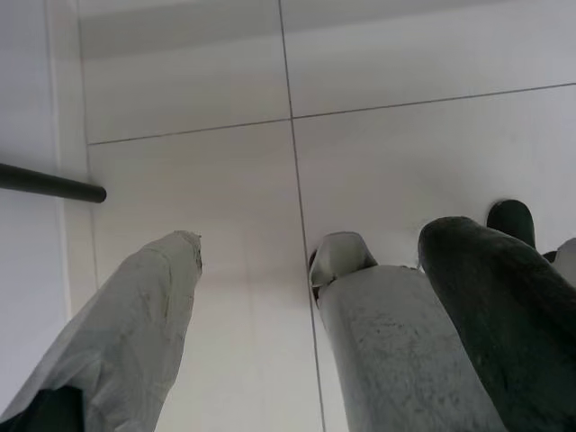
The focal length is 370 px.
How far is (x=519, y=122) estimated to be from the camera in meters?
0.59

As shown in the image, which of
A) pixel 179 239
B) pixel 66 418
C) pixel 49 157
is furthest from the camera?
pixel 49 157

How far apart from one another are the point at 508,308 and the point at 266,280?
1.781 feet

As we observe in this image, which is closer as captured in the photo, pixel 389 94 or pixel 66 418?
pixel 66 418

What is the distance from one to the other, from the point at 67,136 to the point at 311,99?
0.40m

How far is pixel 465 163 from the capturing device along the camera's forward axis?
590mm

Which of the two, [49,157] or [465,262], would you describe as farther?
[49,157]

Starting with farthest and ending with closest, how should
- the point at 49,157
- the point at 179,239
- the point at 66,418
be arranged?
the point at 49,157 → the point at 179,239 → the point at 66,418

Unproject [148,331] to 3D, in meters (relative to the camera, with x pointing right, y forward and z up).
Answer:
(-0.028, 0.069, -0.022)

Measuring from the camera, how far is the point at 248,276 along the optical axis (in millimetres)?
597

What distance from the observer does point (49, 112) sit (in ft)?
1.88

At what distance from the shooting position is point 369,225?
0.59 meters

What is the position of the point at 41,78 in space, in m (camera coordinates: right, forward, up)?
(-0.391, 0.566, 0.207)

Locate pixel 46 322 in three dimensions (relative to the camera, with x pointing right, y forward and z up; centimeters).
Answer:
(-36.2, 53.3, -16.0)

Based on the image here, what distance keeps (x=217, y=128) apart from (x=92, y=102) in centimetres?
22.5

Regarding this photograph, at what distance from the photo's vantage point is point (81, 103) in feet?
2.08

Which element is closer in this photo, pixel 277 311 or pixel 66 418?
pixel 66 418

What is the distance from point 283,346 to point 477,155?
1.424 feet

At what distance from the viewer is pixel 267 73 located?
61.5 centimetres

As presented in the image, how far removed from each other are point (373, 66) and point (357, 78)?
0.107ft

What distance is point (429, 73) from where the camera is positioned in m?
0.60

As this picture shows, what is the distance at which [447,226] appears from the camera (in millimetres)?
94

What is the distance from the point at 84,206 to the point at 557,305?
672 mm
